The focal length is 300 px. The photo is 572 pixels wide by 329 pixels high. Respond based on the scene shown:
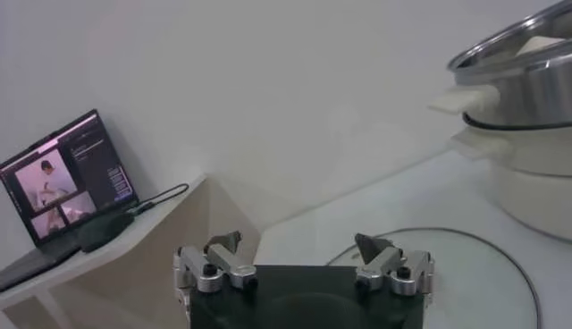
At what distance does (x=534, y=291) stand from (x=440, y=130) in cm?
41.9

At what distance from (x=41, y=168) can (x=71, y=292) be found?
16.04 inches

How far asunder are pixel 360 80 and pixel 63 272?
0.645 metres

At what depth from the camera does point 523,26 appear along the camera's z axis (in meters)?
0.404

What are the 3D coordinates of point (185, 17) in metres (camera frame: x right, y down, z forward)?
(-0.226, -0.329, 0.647)

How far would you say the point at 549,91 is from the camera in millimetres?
261

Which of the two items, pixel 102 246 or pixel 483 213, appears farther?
pixel 102 246

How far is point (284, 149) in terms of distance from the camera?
2.303ft

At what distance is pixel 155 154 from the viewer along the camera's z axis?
74.9 centimetres

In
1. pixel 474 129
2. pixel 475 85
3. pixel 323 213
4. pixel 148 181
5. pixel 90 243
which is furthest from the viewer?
pixel 148 181

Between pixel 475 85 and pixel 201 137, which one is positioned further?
pixel 201 137

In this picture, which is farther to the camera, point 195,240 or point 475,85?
point 195,240

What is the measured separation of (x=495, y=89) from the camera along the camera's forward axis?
0.300 metres

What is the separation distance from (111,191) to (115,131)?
155mm

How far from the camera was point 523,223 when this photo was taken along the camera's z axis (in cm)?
36.9

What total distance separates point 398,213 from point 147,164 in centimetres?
61.4

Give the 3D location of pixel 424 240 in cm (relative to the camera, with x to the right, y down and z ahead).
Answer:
(20.2, 10.9, 43.3)

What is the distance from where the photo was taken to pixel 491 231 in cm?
38.4

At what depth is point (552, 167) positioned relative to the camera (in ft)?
0.955

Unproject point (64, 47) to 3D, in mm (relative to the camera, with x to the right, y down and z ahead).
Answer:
(-538, -284, 702)

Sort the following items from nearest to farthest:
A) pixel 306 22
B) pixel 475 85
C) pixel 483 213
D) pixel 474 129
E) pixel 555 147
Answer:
pixel 555 147
pixel 475 85
pixel 474 129
pixel 483 213
pixel 306 22

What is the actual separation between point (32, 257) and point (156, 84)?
51.5 cm

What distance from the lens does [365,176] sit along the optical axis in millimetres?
694
